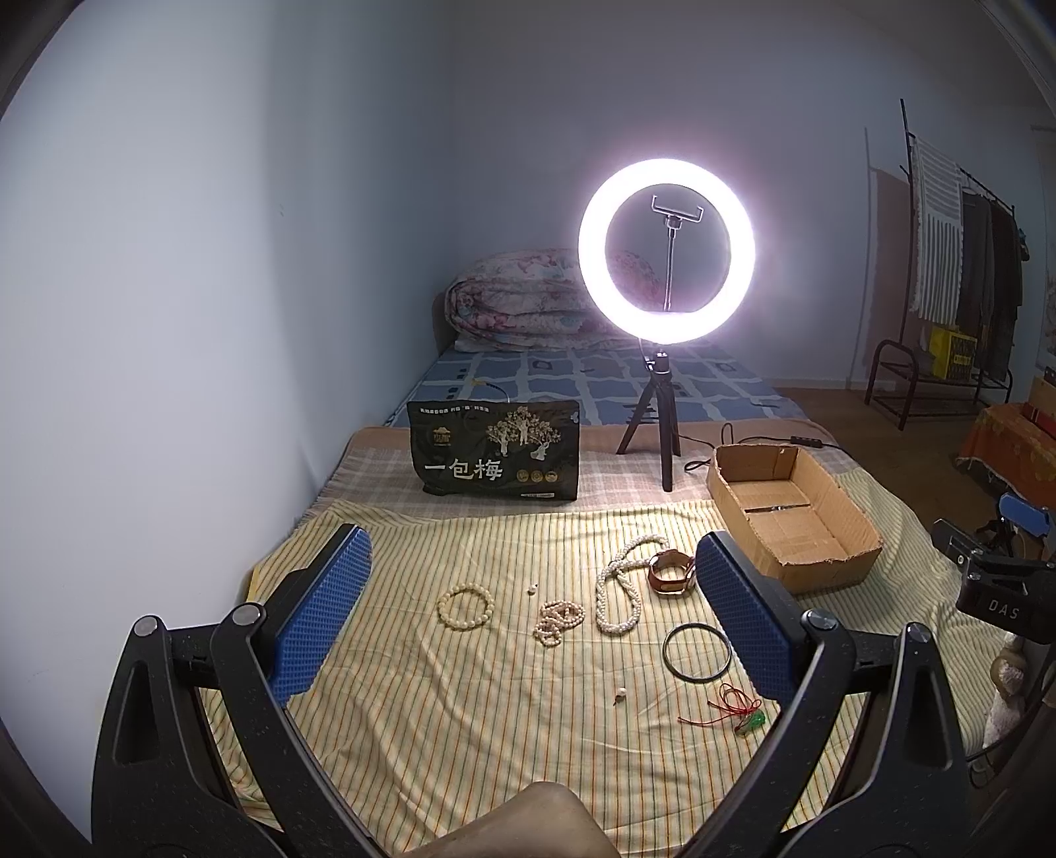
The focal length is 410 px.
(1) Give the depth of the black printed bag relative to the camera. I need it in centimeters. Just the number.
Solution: 56.1
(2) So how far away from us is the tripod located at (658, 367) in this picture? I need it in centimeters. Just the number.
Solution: 58.1
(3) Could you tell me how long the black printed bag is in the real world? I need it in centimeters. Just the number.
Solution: 23.6
